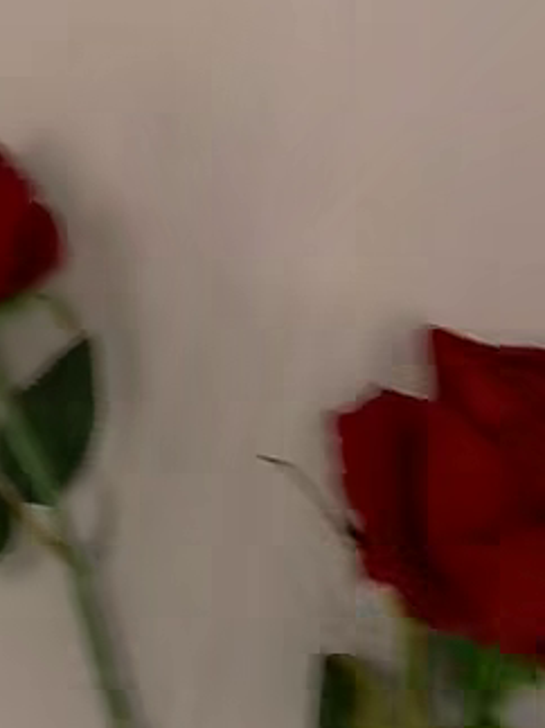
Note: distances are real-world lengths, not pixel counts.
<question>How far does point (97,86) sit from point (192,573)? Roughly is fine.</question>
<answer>16 centimetres.</answer>
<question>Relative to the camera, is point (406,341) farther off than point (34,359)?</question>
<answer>Nope.</answer>
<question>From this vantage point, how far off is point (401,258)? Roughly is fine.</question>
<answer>25 centimetres.</answer>
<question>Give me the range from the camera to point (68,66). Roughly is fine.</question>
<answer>29 centimetres.</answer>
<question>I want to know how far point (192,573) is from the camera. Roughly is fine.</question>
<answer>28 centimetres.</answer>
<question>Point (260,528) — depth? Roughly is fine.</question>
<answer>27 centimetres.</answer>
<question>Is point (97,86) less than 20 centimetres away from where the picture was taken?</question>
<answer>Nope.</answer>
